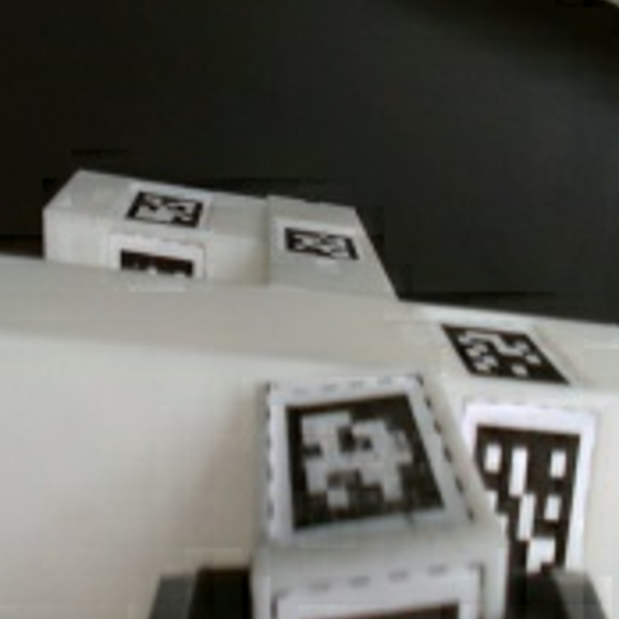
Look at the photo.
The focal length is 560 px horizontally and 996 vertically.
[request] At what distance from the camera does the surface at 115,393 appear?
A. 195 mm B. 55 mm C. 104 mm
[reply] C
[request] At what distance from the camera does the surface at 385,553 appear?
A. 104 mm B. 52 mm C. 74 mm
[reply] C
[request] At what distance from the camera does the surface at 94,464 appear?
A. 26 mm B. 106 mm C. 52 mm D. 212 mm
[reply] B
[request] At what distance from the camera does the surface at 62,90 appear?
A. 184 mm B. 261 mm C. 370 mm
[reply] A
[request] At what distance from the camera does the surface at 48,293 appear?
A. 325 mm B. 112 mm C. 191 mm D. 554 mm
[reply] B
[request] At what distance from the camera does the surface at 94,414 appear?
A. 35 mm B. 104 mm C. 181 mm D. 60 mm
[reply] B
